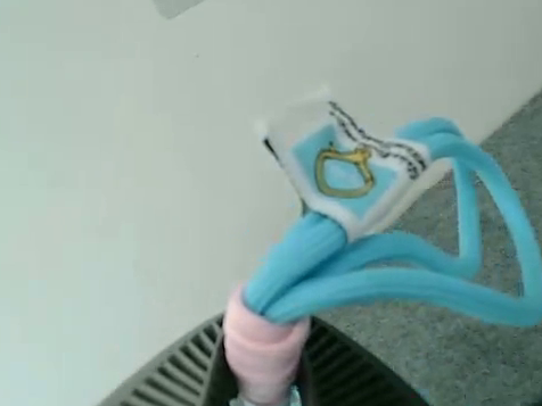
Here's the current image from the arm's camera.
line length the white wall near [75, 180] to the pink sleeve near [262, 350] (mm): 408
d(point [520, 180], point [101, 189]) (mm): 420
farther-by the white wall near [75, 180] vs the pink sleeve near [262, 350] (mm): 367
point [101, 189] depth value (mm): 480
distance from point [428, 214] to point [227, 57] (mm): 274
